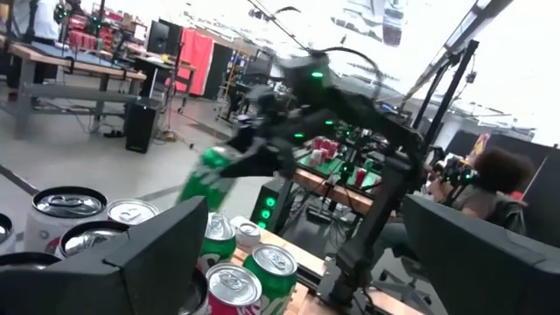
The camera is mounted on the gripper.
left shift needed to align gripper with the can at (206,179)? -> Yes.
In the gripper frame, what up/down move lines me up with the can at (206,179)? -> 4.1 inches down.
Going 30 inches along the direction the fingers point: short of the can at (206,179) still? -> No.
